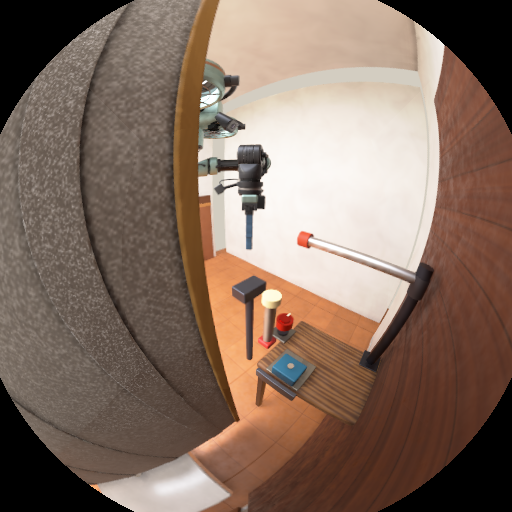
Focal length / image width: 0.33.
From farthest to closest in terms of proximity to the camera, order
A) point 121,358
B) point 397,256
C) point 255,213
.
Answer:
point 255,213 → point 397,256 → point 121,358

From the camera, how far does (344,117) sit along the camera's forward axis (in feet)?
4.356

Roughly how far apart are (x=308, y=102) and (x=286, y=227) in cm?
185.9

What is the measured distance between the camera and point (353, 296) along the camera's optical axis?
199.0cm

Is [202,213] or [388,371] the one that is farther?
[202,213]

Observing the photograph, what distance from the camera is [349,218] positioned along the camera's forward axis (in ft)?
5.807

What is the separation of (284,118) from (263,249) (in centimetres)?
214.6

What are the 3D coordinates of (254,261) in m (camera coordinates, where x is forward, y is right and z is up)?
(3.195, -0.028, -0.103)

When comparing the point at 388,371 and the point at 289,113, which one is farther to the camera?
the point at 289,113

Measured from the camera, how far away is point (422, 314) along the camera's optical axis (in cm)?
39.1

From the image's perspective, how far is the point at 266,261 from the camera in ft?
9.747

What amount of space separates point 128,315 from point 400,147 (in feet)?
7.372

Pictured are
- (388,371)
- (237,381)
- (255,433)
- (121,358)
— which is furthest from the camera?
(237,381)

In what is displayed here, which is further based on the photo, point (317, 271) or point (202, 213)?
point (202, 213)

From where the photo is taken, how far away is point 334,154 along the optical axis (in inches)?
63.69

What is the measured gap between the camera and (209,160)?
0.588 meters

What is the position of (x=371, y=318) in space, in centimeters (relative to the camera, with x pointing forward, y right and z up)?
(184.9, 157.3, -85.1)

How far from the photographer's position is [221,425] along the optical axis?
65.4 centimetres

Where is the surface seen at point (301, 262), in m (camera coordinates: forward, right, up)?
(2.458, 0.671, -0.096)

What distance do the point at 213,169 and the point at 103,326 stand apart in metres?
0.627

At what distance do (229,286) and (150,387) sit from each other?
7.746 ft

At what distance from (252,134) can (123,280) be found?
2922mm

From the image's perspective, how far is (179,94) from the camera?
0.137m
